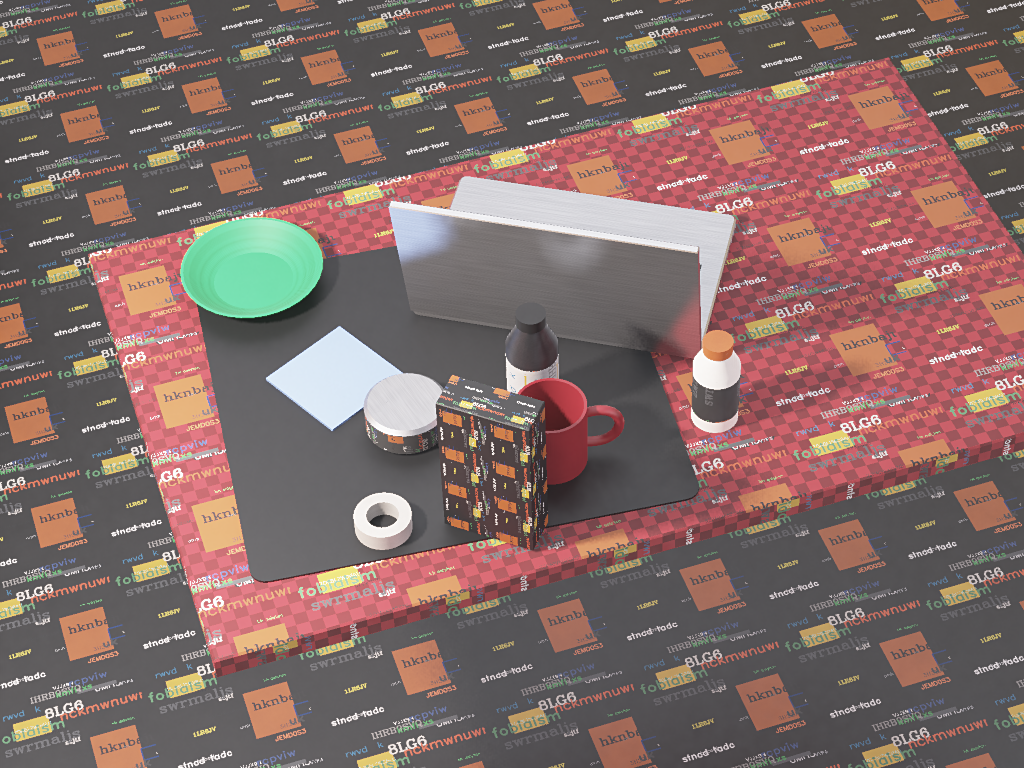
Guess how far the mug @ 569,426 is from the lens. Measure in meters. 2.35m.
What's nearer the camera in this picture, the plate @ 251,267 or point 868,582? The plate @ 251,267.
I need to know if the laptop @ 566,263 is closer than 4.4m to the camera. Yes.
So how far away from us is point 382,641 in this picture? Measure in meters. 3.19m.
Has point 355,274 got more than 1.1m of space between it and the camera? Yes.
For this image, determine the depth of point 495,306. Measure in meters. 2.51m.
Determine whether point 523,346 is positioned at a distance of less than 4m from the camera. Yes.
